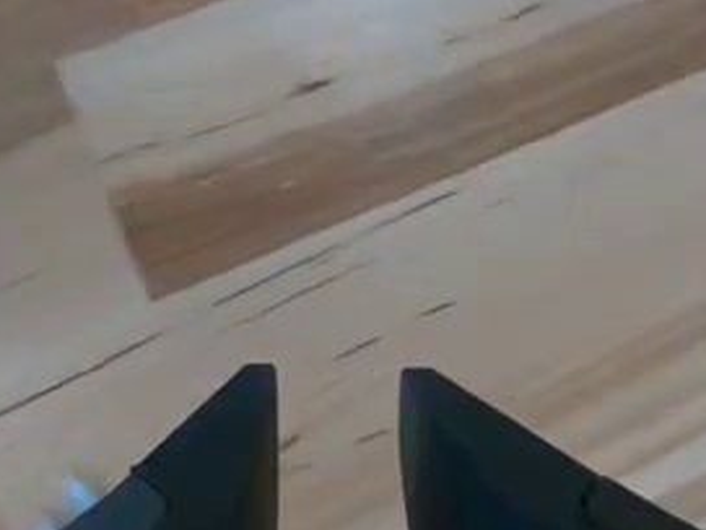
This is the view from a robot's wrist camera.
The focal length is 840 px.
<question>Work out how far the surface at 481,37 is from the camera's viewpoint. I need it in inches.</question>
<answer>Approximately 6.4 inches</answer>
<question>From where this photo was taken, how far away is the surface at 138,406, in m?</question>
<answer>Approximately 0.155 metres</answer>
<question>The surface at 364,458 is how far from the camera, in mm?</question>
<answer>Approximately 173 millimetres</answer>
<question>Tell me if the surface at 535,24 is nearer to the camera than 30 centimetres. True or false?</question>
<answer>True</answer>
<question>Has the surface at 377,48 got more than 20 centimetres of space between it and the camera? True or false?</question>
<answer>False</answer>
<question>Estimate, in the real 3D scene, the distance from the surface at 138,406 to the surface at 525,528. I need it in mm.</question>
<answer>Approximately 101 millimetres</answer>
